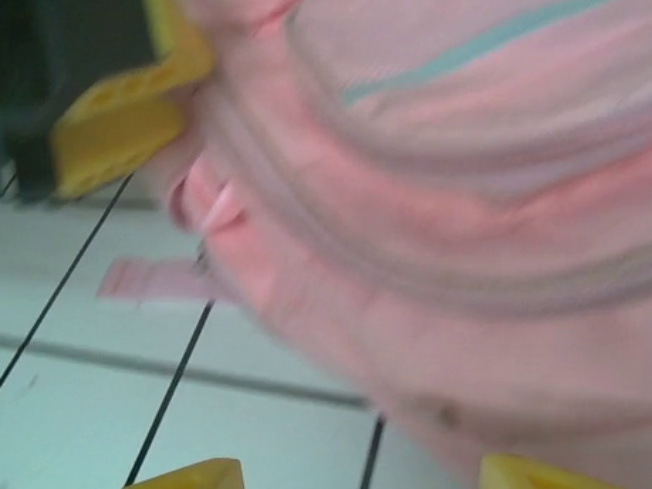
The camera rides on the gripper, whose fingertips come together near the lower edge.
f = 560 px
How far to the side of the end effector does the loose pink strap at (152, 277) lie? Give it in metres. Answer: Left 0.108 metres.
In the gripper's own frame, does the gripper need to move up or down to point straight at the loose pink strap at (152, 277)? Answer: Down.
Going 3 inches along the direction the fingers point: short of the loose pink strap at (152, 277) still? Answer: Yes.
